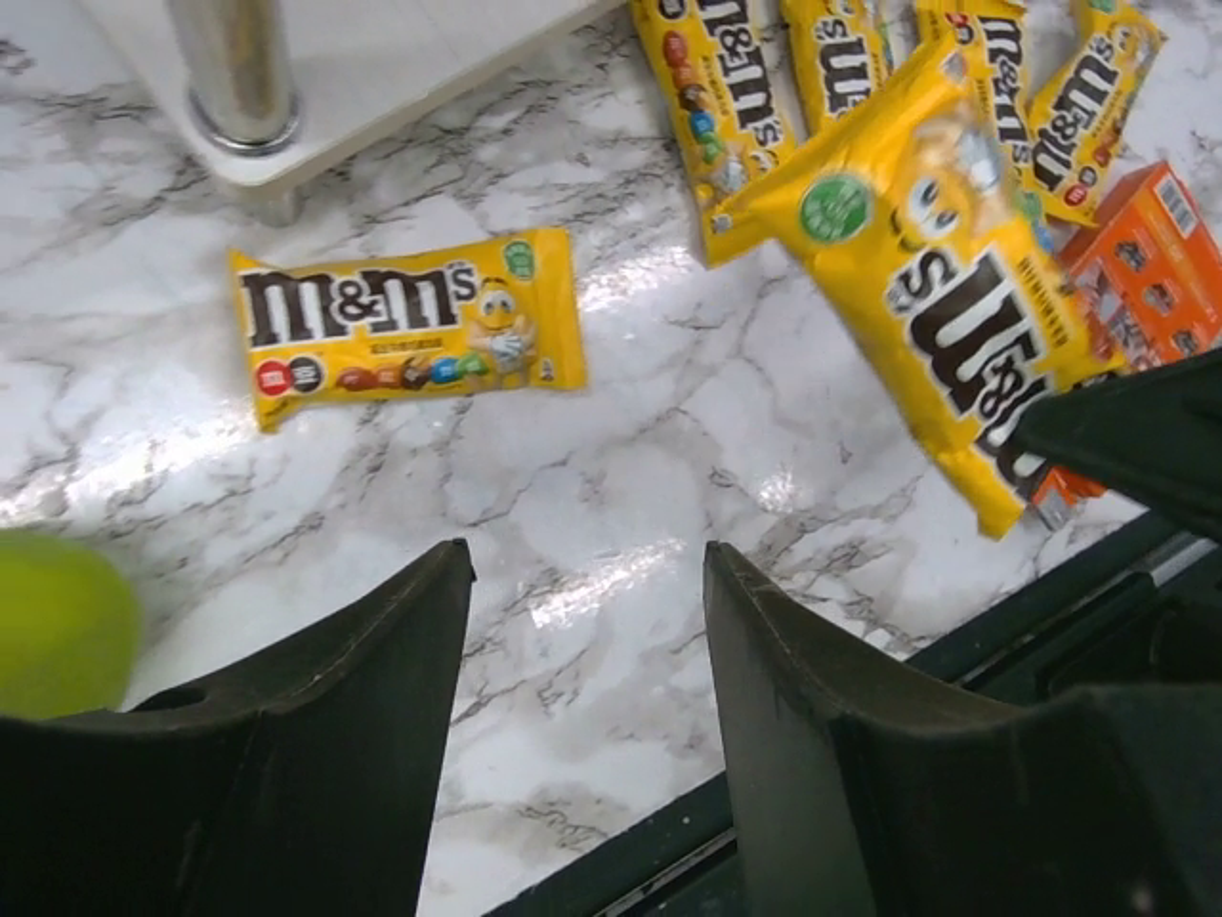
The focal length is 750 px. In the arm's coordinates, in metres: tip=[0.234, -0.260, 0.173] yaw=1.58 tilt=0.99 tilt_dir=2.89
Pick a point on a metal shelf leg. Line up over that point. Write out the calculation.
Metal shelf leg: at (239, 77)
Where the gripper would land: (455, 539)
Error right in the picture ~ -0.071 m
Error up in the picture ~ 0.116 m
Picture right, in the arm's axes = (cos(yaw), sin(yaw)) = (cos(1.58), sin(1.58)) = (-0.009, 1.000)
Picture up, in the arm's axes = (-sin(yaw), cos(yaw)) = (-1.000, -0.009)
Move = error right * picture right + error up * picture up = -0.071 * (-0.009, 1.000) + 0.116 * (-1.000, -0.009) = (-0.115, -0.072) m
Goal = tip + move = (0.234, -0.260) + (-0.115, -0.072) = (0.119, -0.332) m
Length of the move = sqrt((-0.115)**2 + (-0.072)**2) = 0.136 m
Lined up to begin with (within 0.02 m)? 0.136 >= 0.02, so no
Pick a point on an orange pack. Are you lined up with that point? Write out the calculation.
Orange pack: at (1156, 249)
Where the gripper would land: (455, 539)
Error right in the picture ~ 0.378 m
Error up in the picture ~ 0.156 m
Picture right, in the arm's axes = (cos(yaw), sin(yaw)) = (cos(1.58), sin(1.58)) = (-0.009, 1.000)
Picture up, in the arm's axes = (-sin(yaw), cos(yaw)) = (-1.000, -0.009)
Move = error right * picture right + error up * picture up = 0.378 * (-0.009, 1.000) + 0.156 * (-1.000, -0.009) = (-0.159, 0.377) m
Goal = tip + move = (0.234, -0.260) + (-0.159, 0.377) = (0.075, 0.117) m
Length of the move = sqrt((-0.159)**2 + 0.377**2) = 0.409 m
Lined up (within 0.02 m)? 0.409 >= 0.02, so no
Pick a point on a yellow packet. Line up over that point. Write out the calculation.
Yellow packet: at (936, 268)
Where the gripper would land: (455, 539)
Error right in the picture ~ 0.083 m
Error up in the picture ~ 0.066 m
Picture right, in the arm's axes = (cos(yaw), sin(yaw)) = (cos(1.58), sin(1.58)) = (-0.009, 1.000)
Picture up, in the arm's axes = (-sin(yaw), cos(yaw)) = (-1.000, -0.009)
Move = error right * picture right + error up * picture up = 0.083 * (-0.009, 1.000) + 0.066 * (-1.000, -0.009) = (-0.067, 0.082) m
Goal = tip + move = (0.234, -0.260) + (-0.067, 0.082) = (0.167, -0.178) m
Length of the move = sqrt((-0.067)**2 + 0.082**2) = 0.106 m
Lined up to begin with (within 0.02 m)? 0.106 >= 0.02, so no
